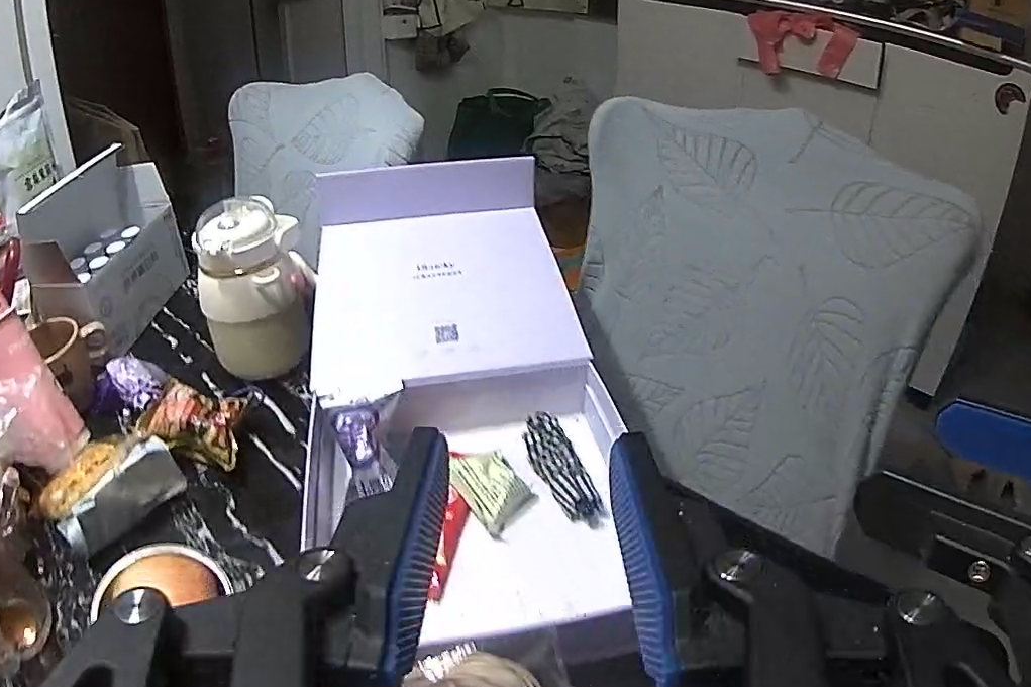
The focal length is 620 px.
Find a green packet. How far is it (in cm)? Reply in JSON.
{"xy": [488, 480], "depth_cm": 42.9}
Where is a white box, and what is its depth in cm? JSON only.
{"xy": [101, 198], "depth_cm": 61.5}
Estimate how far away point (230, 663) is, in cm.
6.4
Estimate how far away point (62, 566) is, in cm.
34.6
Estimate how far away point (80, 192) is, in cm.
56.7
